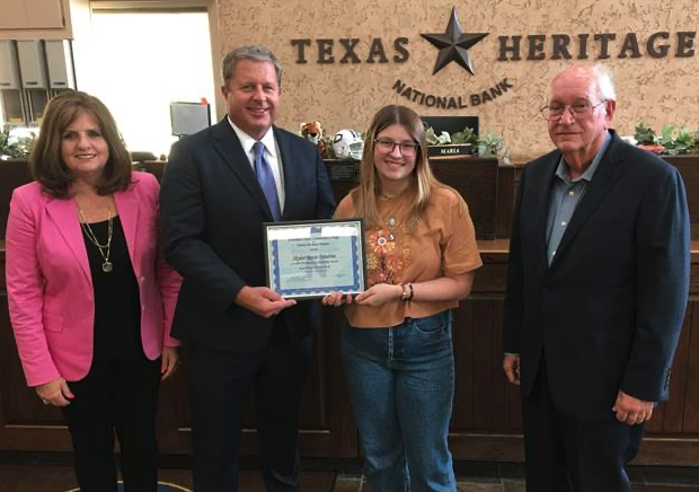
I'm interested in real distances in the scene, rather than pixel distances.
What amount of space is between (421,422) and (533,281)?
0.49 m

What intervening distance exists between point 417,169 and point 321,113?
218 cm

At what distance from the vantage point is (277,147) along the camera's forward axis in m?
1.70

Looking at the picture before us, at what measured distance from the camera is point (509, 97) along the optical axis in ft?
11.6

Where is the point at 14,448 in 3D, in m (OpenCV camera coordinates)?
(-1.36, 0.82, 2.43)

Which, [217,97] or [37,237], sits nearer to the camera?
[37,237]

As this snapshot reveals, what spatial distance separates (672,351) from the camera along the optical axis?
1.37m

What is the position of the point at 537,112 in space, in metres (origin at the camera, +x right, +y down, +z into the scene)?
(1.11, -0.79, 3.55)

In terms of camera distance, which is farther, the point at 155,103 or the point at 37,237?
the point at 155,103

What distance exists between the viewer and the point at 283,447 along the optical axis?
186 centimetres

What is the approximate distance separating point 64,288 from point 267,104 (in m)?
0.73

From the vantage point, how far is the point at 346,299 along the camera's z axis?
1.58m

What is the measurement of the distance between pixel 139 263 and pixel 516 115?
102 inches

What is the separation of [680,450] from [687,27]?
237cm

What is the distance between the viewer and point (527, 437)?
167cm

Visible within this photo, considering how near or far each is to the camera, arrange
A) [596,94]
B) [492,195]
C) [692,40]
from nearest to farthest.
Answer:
[596,94]
[492,195]
[692,40]

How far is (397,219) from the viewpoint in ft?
5.24

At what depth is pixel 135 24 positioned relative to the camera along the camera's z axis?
3.98m

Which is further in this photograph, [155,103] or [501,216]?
[155,103]

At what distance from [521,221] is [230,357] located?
875mm

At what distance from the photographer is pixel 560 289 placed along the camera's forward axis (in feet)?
4.72

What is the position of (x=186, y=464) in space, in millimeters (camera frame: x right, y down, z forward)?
(-664, 889, 2445)

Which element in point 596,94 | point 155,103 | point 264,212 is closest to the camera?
point 596,94
